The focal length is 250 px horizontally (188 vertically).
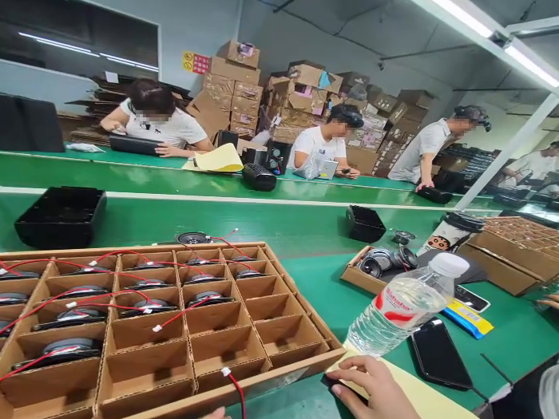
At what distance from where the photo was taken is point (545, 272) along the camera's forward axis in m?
0.571

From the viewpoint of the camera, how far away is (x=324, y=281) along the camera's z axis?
51.0cm

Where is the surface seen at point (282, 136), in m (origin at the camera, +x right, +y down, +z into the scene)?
(0.057, -1.612, 4.498)

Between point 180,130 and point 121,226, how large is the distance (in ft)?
3.481

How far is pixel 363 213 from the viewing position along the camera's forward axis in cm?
87.1

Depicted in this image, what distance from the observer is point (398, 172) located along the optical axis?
8.831 ft

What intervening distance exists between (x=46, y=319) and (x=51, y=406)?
4.54 inches

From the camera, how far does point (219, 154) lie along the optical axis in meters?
1.333

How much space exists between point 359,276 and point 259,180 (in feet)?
2.222

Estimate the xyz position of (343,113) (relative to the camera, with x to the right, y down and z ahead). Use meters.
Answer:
(0.458, -0.892, 1.895)

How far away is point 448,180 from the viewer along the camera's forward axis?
2470 millimetres

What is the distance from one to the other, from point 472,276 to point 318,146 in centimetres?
180.8

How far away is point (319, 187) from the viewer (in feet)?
5.438

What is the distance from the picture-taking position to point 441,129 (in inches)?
89.64

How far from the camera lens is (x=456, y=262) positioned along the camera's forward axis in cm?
25.3

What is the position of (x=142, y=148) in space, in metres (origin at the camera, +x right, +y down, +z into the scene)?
(-0.718, -0.410, 1.400)
